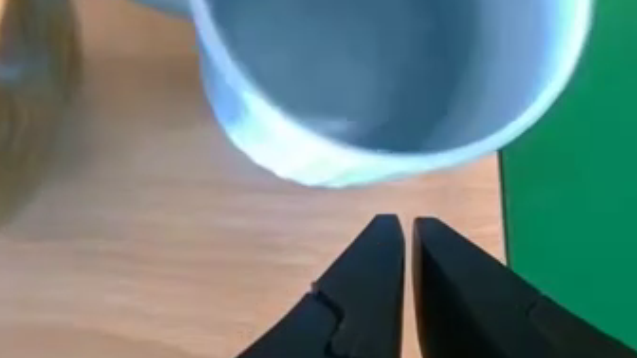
Let me know the depth of point <120, 207>.
a. 21 cm
b. 11 cm
-> a
I need to know which is nearer the camera, point <355, 48> or point <558, 345>.
a. point <355, 48>
b. point <558, 345>
-> b
What's the additional depth of point <40, 262> compared with point <454, 237>?
a. 50 cm
b. 11 cm
c. 105 cm
d. 24 cm
-> b
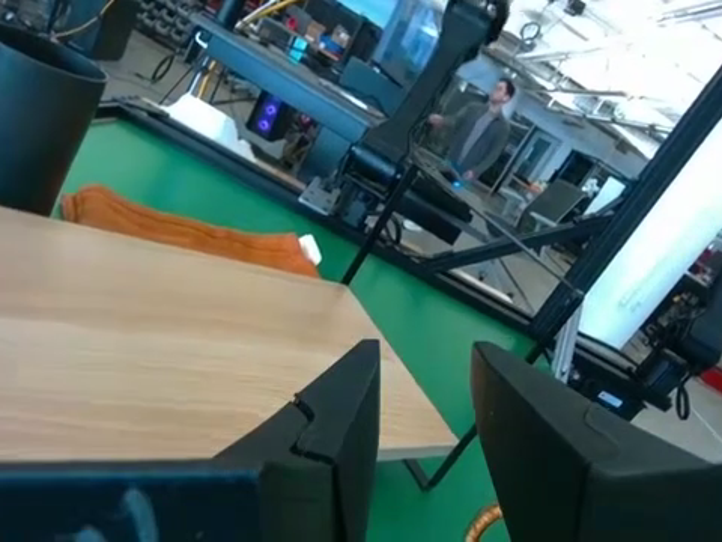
Let me know the depth of the black cup at <27, 112>.
a. 18 cm
b. 34 cm
-> b
I need to know which is nearer the camera, point <95, 100> or the shelf at <124, 347>.
a. point <95, 100>
b. the shelf at <124, 347>
-> b
What's the additional depth of point <54, 125> compared with point <366, 444>?
a. 45 cm
b. 27 cm
c. 17 cm
-> b
